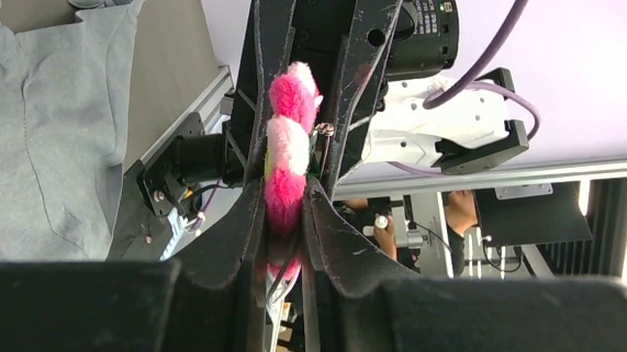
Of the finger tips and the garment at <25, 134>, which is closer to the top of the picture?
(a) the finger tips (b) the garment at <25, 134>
b
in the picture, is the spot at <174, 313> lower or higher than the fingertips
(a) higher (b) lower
b
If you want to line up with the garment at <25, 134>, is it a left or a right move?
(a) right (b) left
b
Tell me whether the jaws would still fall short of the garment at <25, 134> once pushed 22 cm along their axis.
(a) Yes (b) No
b
